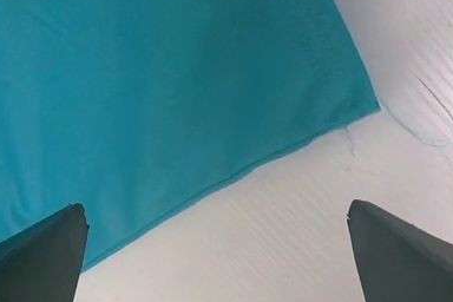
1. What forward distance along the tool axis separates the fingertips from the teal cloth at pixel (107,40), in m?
Estimated 0.108 m.
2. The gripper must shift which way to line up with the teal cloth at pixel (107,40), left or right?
Left, I think.
